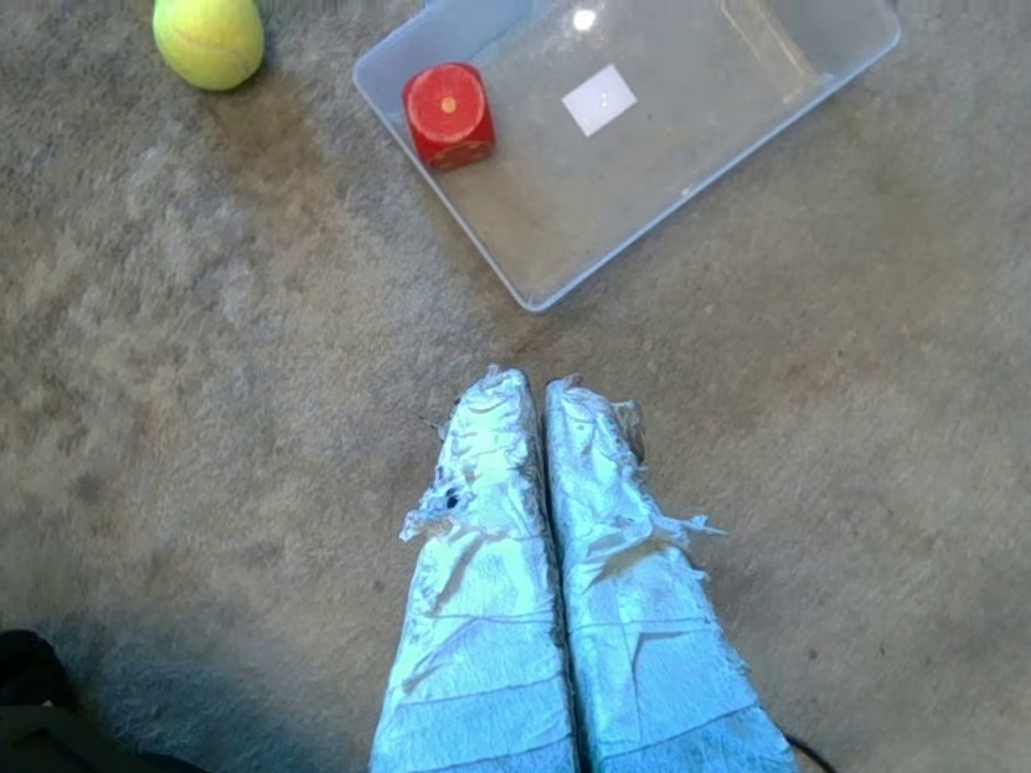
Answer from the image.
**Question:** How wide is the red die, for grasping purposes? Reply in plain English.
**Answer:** It measures about 4.9 cm.

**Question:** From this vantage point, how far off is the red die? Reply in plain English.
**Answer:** 48.0 cm from the camera.

